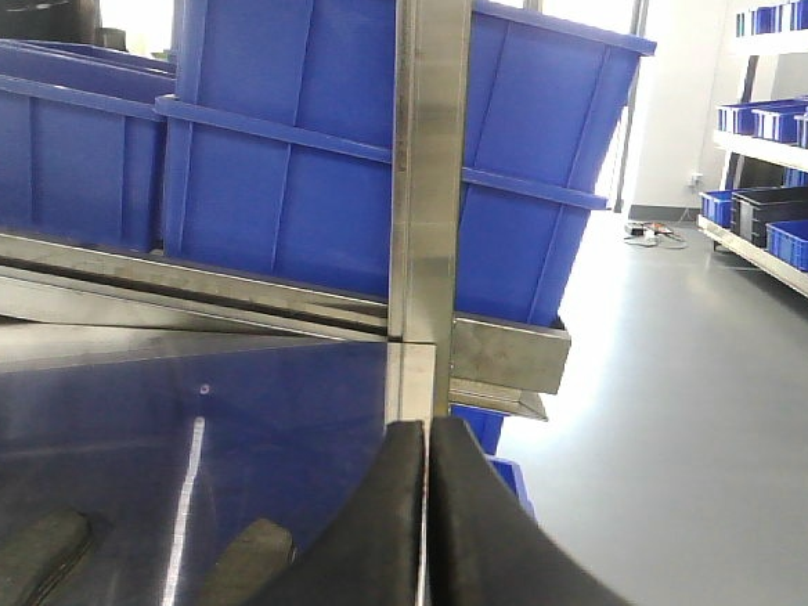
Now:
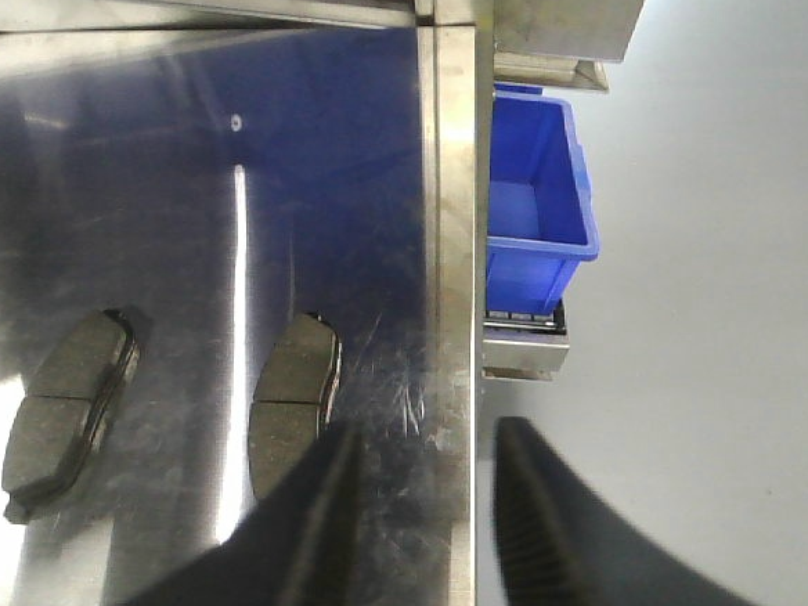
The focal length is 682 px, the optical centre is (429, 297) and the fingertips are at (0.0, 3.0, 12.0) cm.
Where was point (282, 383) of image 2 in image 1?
[234, 572]
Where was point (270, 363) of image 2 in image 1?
[225, 554]
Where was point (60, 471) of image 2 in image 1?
out of view
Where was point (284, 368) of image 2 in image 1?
[238, 560]
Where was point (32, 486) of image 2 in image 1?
out of view
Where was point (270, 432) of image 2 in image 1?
out of view
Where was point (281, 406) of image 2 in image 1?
[230, 590]
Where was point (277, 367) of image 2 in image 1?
[232, 558]
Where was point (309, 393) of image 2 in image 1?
[259, 581]
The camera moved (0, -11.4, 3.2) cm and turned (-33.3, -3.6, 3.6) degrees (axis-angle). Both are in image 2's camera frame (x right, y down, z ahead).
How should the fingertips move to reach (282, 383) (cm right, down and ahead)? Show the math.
Same point in image 1: (234, 572)
Lens distortion: small
Corrected for the turn = (234, 572) rotated by (33.3, 3.6, -3.6) degrees = (295, 169)
Shift in y = 169 − 383 = -214 px
Pixels from centre = 169 − 297 = -128 px
Depth = (focal length × move down − pixels from centre × move ahead) / shift = (682 × (-11.4) − (-128) × 3.2) / (-214) = (-7774.8 − (-409.6)) / (-214) = -7365.2 / (-214) = 34.4 cm
Right of the camera = (x − centre x) × depth / focal length = (282 − 429) × 34.4 / 682 = -7.4 cm
Down from the camera = (y − centre y) × depth / focal length = (383 − 297) × 34.4 / 682 = 4.3 cm
From the fingertips = (right, down, depth) − fingertips = (-7.4, 4.3, 34.4) − (0.0, 3.0, 12.0) = (-7.4, 1.3, 22.4) cm
Would the fingertips close on that exact spot? no
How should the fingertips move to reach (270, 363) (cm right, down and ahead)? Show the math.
Same point in image 1: (225, 554)
Lens distortion: small
Corrected for the turn = (225, 554) rotated by (33.3, 3.6, -3.6) degrees = (283, 154)
Shift in y = 154 − 363 = -209 px
Pixels from centre = 154 − 297 = -143 px
Depth = (focal length × move down − pixels from centre × move ahead) / shift = (682 × (-11.4) − (-143) × 3.2) / (-209) = (-7774.8 − (-457.6)) / (-209) = -7317.2 / (-209) = 35.0 cm
Right of the camera = (x − centre x) × depth / focal length = (270 − 429) × 35.0 / 682 = -8.2 cm
Down from the camera = (y − centre y) × depth / focal length = (363 − 297) × 35.0 / 682 = 3.4 cm
From the fingertips = (right, down, depth) − fingertips = (-8.2, 3.4, 35.0) − (0.0, 3.0, 12.0) = (-8.2, 0.4, 23.0) cm
Would the fingertips close on that exact spot? no
